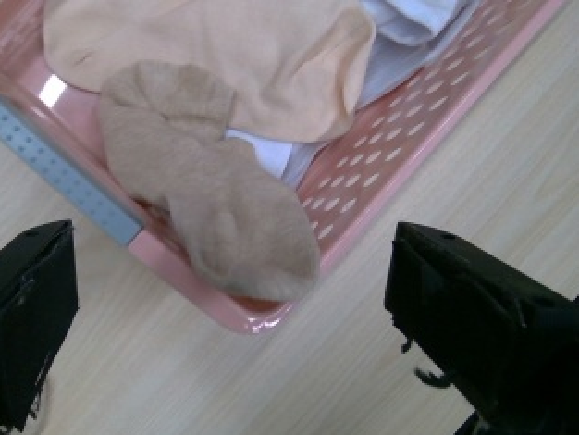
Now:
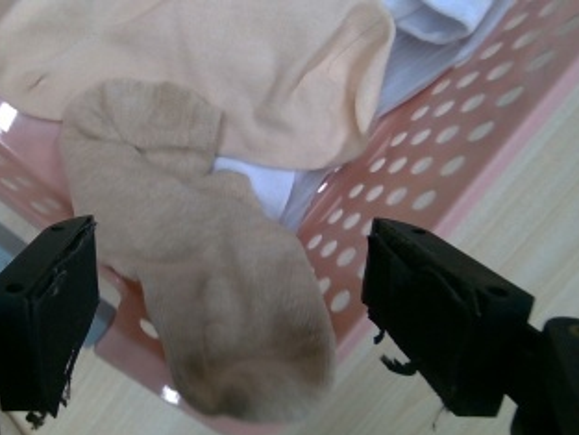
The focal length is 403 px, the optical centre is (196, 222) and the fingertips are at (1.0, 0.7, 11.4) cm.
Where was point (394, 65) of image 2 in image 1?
[376, 65]
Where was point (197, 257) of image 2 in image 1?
[209, 201]
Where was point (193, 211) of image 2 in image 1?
[207, 165]
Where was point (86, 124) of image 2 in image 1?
[121, 94]
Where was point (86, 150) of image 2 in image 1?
[120, 113]
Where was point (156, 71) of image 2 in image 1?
[182, 55]
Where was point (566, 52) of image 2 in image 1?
[500, 45]
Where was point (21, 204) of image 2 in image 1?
[68, 148]
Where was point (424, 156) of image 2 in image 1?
[396, 131]
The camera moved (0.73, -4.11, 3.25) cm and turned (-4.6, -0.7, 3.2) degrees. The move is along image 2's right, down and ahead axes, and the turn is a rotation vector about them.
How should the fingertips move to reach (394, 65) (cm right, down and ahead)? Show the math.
In image 1: (376, 65)
Lens distortion: small
Corrected for the turn = (376, 65) rotated by (4.6, 0.7, -3.2) degrees = (378, 15)
Shift in y = 15 − 65 = -50 px
Pixels from centre = 15 − 222 = -207 px
Depth = (focal length × move down − pixels from centre × move ahead) / shift = (403 × (-4.11) − (-207) × 3.25) / (-50) = (-1656.33 − (-672.75)) / (-50) = -983.58 / (-50) = 19.7 cm
Right of the camera = (x − centre x) × depth / focal length = (394 − 196) × 19.7 / 403 = 9.7 cm
Down from the camera = (y − centre y) × depth / focal length = (65 − 222) × 19.7 / 403 = -7.7 cm
From the fingertips = (right, down, depth) − fingertips = (9.7, -7.7, 19.7) − (1.0, 0.7, 11.4) = (8.7, -8.4, 8.3) cm
Between the fingers? no
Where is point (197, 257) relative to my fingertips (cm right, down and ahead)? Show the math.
In image 1: (209, 201)
Lens distortion: small
Corrected for the turn = (209, 201) rotated by (4.6, 0.7, -3.2) degrees = (212, 168)
Shift in y = 168 − 257 = -89 px
Pixels from centre = 168 − 222 = -54 px
Depth = (focal length × move down − pixels from centre × move ahead) / shift = (403 × (-4.11) − (-54) × 3.25) / (-89) = (-1656.33 − (-175.5)) / (-89) = -1480.83 / (-89) = 16.6 cm
Right of the camera = (x − centre x) × depth / focal length = (197 − 196) × 16.6 / 403 = 0.0 cm
Down from the camera = (y − centre y) × depth / focal length = (257 − 222) × 16.6 / 403 = 1.4 cm
From the fingertips = (right, down, depth) − fingertips = (0.0, 1.4, 16.6) − (1.0, 0.7, 11.4) = (-1.0, 0.7, 5.2) cm
Between the fingers? no
